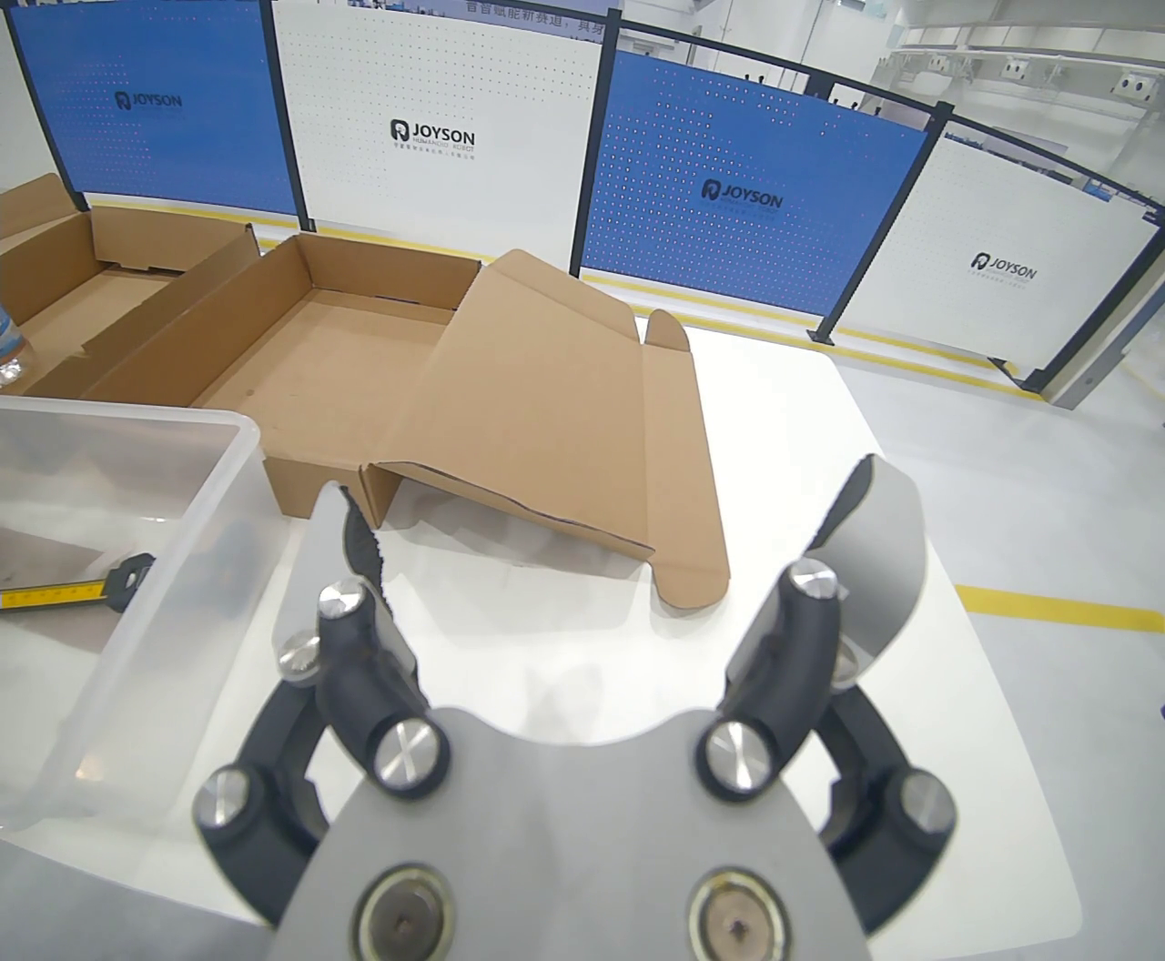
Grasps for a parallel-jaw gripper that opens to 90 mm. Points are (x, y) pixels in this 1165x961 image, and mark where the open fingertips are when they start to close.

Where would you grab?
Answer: [[639, 333], [691, 340]]

